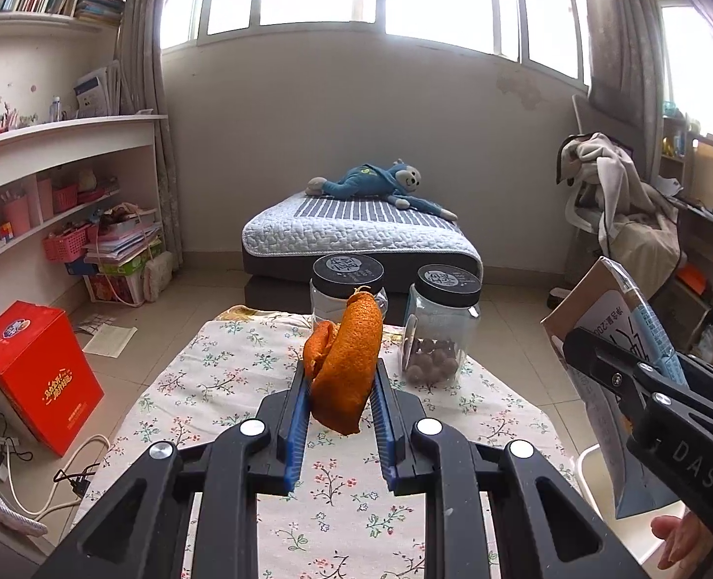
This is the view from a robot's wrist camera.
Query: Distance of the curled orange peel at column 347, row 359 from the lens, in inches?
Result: 3.9 inches
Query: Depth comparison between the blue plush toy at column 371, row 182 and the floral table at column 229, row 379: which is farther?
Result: the blue plush toy
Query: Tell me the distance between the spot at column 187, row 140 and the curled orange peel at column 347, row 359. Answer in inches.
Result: 53.1 inches
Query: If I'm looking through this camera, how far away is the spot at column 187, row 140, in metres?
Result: 1.036 metres
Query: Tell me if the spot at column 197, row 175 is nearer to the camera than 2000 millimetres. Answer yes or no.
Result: yes
